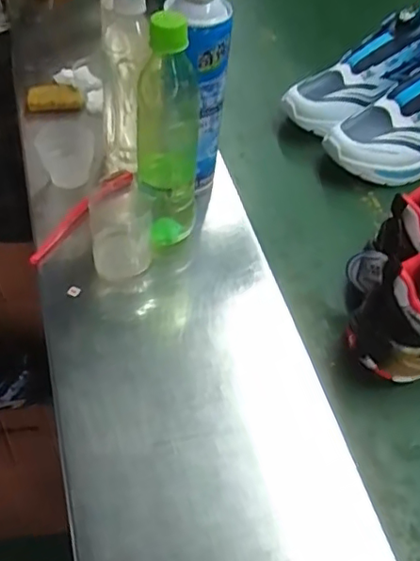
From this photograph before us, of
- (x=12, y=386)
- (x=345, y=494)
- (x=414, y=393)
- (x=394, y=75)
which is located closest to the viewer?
(x=345, y=494)

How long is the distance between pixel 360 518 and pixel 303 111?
538 millimetres

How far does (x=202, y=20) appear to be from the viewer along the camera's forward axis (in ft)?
1.785

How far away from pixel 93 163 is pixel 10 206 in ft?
1.629

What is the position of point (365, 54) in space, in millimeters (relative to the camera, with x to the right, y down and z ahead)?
(193, -275, 792)

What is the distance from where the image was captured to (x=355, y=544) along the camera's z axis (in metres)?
0.422

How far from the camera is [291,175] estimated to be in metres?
0.762

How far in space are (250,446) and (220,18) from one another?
38.1 cm

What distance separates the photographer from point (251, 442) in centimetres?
46.5

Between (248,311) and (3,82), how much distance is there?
0.646 m

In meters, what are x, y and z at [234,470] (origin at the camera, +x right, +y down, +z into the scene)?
(0.020, 0.155, 0.445)

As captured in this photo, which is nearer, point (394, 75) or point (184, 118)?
point (184, 118)

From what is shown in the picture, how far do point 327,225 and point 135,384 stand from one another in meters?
0.330

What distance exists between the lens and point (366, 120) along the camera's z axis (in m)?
0.756

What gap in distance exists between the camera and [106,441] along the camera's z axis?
458 mm

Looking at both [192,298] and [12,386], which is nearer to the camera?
[192,298]

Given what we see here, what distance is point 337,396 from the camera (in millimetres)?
535

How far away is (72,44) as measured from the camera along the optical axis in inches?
35.86

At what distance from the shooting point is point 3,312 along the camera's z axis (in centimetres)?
104.6

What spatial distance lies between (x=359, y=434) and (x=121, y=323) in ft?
0.829

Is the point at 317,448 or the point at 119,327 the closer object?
the point at 317,448

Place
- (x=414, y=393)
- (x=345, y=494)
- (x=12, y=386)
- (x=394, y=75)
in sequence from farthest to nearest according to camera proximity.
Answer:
(x=12, y=386)
(x=394, y=75)
(x=414, y=393)
(x=345, y=494)

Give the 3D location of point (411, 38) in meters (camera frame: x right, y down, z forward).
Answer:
(0.246, -0.288, 0.784)
